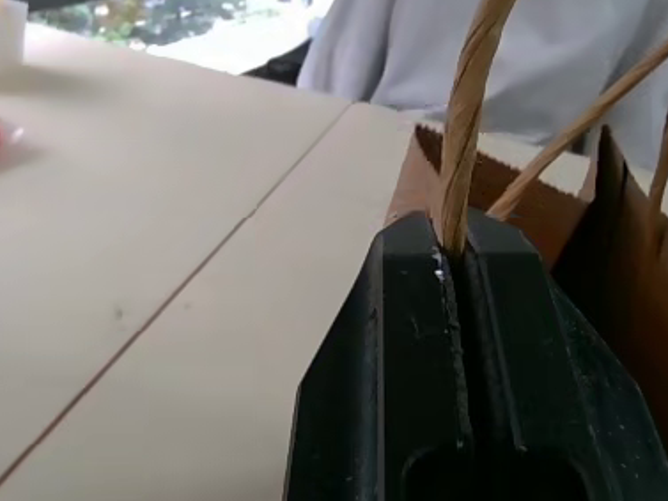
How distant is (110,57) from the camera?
660 mm

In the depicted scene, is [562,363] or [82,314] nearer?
[562,363]

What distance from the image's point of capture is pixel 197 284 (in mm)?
377

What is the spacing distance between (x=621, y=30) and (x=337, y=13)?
36.8 cm

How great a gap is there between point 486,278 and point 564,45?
83.6 centimetres

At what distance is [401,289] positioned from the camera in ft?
0.237

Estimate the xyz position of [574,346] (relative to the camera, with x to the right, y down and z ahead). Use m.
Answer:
(0.024, 0.009, 0.068)

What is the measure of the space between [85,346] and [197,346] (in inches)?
1.93

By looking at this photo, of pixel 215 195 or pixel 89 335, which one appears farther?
pixel 215 195

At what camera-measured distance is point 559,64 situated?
32.55 inches

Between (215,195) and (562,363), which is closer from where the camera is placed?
(562,363)

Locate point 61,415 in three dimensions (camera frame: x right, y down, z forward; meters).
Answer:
(-0.108, 0.065, 0.288)

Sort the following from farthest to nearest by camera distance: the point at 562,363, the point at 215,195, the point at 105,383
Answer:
the point at 215,195, the point at 105,383, the point at 562,363

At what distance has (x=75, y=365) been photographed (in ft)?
1.022

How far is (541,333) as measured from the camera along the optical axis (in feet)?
0.219

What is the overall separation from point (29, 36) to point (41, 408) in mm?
490

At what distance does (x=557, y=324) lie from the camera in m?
0.068

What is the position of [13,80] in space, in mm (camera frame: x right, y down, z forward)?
(-263, -140, 572)

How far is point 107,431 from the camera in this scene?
0.285m

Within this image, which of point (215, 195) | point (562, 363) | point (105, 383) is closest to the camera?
point (562, 363)

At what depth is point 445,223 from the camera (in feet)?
0.269

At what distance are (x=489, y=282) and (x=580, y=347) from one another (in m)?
0.011

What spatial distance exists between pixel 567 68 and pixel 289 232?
54.4cm
